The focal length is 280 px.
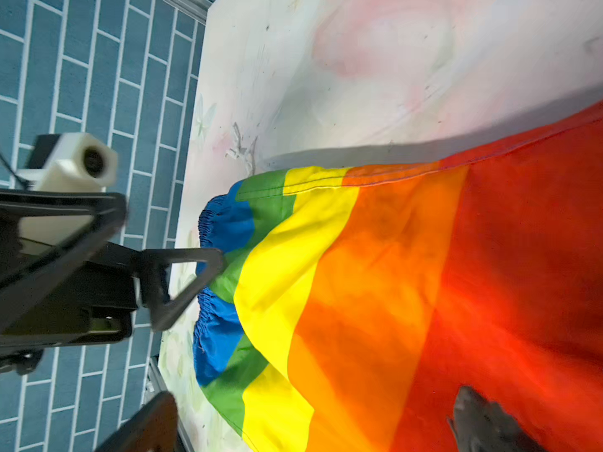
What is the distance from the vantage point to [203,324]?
300 mm

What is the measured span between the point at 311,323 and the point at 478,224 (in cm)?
11.5

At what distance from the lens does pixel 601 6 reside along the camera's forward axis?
0.13m

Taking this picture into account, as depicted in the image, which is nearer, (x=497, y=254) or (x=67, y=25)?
(x=497, y=254)

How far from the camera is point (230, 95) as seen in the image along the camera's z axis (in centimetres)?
45.6

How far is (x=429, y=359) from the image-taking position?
0.468ft

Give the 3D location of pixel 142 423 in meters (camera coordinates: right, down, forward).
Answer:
(-0.043, 0.050, 0.076)

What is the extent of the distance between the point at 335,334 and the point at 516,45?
18.7 centimetres

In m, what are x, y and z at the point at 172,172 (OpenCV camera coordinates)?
(-0.280, -0.107, 0.631)

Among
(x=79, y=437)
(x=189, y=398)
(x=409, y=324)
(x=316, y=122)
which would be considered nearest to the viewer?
(x=409, y=324)

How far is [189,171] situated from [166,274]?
40.2 centimetres

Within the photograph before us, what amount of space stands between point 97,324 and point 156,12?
611mm

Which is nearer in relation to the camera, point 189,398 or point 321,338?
point 321,338

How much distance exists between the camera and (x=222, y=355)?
0.28 metres

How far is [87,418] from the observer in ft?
1.95

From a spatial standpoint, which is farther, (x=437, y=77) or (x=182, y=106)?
(x=182, y=106)

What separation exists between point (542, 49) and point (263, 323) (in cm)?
23.0

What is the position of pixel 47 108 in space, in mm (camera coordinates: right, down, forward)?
(-431, -186, 502)

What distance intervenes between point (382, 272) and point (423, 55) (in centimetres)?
14.7

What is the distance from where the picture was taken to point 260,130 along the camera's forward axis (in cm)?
37.3

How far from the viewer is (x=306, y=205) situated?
225mm

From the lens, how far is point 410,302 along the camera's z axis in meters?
0.15

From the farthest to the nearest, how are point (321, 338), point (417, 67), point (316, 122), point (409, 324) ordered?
point (316, 122), point (417, 67), point (321, 338), point (409, 324)
